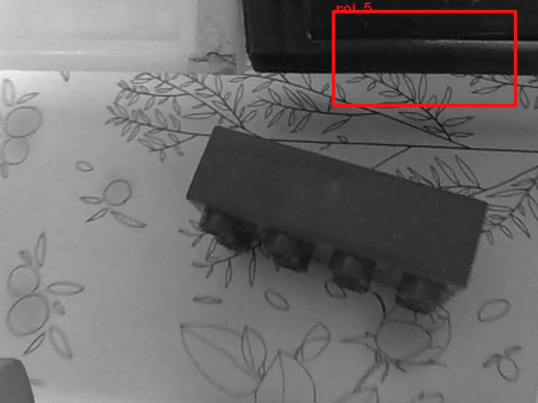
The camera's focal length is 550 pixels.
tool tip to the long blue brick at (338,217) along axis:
0.033 m
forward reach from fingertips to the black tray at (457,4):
0.056 m
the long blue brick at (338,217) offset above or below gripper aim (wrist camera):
up: 0.014 m
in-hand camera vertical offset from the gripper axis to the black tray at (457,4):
up: 0.055 m
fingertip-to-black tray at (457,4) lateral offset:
right: 0.039 m
